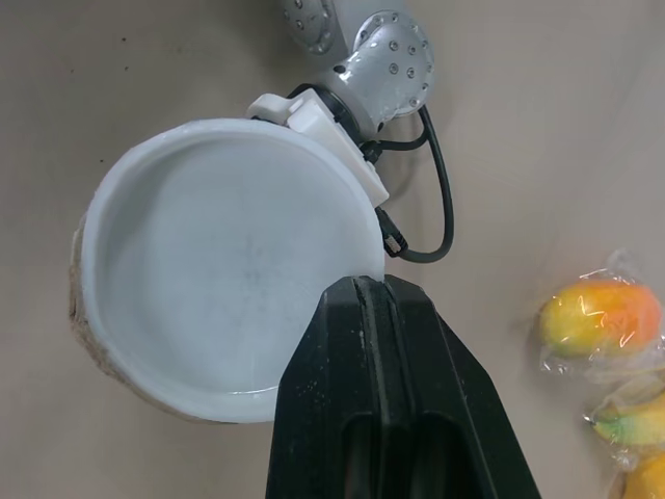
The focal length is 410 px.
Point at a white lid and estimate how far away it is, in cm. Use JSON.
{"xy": [222, 226], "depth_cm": 10.2}
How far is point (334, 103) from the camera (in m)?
0.201
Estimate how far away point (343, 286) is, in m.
0.082
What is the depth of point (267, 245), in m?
0.106
